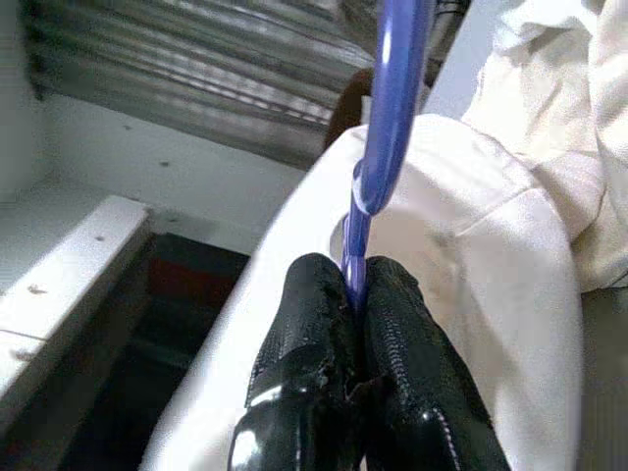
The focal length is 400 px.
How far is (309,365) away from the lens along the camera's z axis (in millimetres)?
58

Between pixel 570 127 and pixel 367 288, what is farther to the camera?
pixel 570 127

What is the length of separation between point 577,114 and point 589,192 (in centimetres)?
5.2

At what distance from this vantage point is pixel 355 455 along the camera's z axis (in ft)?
0.191

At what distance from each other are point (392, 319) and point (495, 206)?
13.6 centimetres

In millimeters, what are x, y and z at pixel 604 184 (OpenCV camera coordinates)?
(153, -25, 210)

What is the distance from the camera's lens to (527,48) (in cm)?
27.2

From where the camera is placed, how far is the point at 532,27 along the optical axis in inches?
8.20

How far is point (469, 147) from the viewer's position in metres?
0.208

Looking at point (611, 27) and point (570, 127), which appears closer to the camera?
point (611, 27)

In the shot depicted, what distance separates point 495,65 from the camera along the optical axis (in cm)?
32.9

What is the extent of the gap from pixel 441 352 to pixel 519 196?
145mm

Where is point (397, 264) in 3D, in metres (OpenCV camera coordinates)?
(0.018, 0.007, 0.089)

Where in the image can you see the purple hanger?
[389, 118]

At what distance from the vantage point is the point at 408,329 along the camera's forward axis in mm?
67

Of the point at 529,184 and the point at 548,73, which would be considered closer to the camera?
the point at 529,184

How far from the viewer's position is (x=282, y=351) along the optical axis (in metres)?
0.062

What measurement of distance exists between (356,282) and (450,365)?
0.024 m
